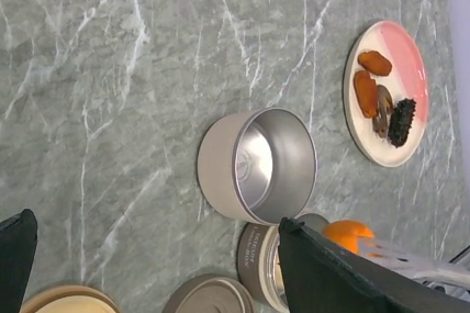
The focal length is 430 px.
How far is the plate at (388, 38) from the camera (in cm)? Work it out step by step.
True size ≈ 20.7 cm
Edges: (385, 21), (385, 166)
Apparent size = 166 - 21 = 145 px
Depth = focal length · true size / apparent size = 430 · 20.7 / 145 = 61.4 cm
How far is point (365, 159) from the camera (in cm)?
60.9
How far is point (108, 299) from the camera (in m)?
0.380
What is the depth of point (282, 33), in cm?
51.0
